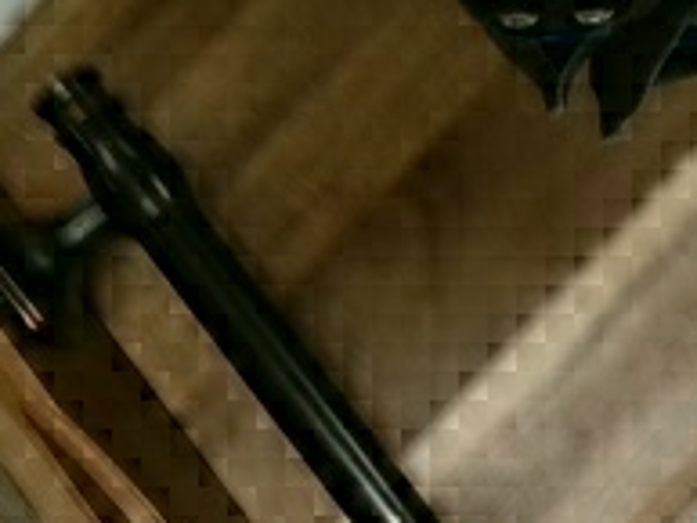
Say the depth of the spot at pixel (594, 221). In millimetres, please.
Estimated at 398 mm.
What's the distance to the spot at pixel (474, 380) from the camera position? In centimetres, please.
I'd say 39.8 cm.
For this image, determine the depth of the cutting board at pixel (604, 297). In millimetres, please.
The depth is 394 mm.
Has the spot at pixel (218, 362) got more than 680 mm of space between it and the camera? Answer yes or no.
No
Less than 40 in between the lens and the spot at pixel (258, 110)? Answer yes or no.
Yes
